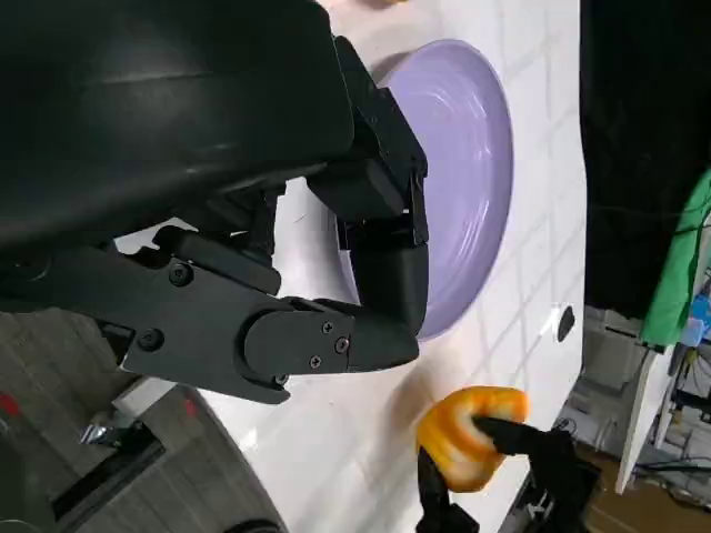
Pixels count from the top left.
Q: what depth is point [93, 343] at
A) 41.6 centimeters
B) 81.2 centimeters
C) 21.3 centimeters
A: B)
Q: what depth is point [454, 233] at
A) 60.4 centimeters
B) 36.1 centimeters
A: B)
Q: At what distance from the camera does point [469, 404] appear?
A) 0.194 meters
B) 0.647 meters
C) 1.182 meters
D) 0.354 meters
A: D)
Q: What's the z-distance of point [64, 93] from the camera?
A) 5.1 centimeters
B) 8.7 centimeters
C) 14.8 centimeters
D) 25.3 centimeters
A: A)
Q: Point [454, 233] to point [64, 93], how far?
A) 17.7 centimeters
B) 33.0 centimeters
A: B)
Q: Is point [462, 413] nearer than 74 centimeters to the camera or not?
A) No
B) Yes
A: B)
